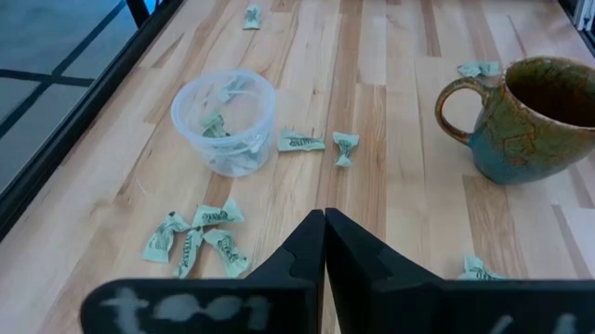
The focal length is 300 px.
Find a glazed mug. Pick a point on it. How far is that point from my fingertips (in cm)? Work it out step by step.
Where the fingertips would meet: pixel (327, 222), depth ≈ 11.0 cm
Glazed mug: pixel (532, 135), depth ≈ 26.1 cm
Ahead = object depth - fingertip depth = 26.1 - 11.0 = 15.1 cm
Right of the fingertips ≈ 19.3 cm
Down from the fingertips ≈ -4.9 cm
Total distance = √(ahead² + right² + down²) = √(15.1² + 19.3² + (-4.9)²) = 25.0 cm
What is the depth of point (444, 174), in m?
0.348
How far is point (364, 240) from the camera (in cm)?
7.8
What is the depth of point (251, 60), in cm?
48.0
